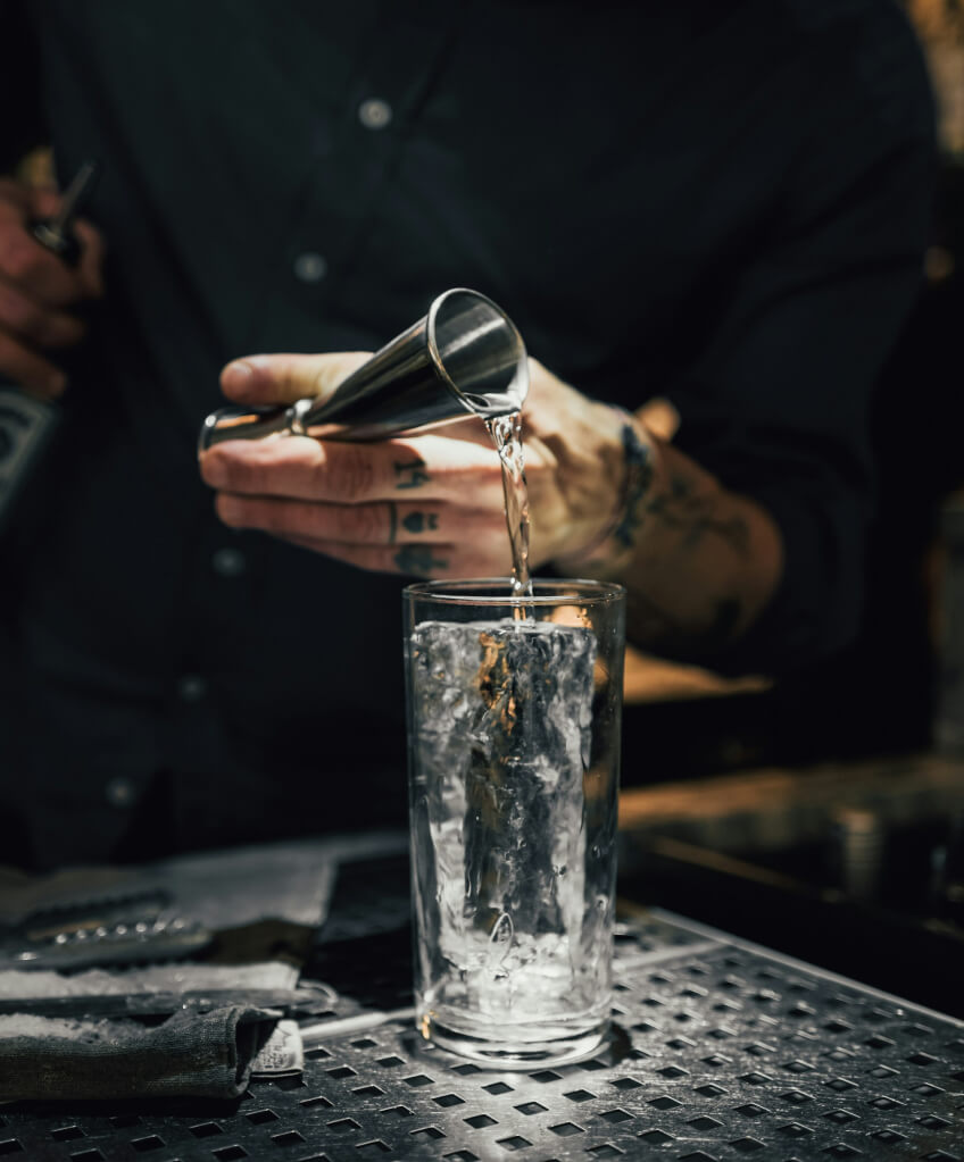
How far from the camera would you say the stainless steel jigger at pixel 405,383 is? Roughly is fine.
577 millimeters
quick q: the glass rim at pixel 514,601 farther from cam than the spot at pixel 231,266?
Nope
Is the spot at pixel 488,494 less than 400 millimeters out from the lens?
Nope
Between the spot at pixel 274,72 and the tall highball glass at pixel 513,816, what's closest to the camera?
The tall highball glass at pixel 513,816
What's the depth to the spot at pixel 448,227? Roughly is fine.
849 millimeters
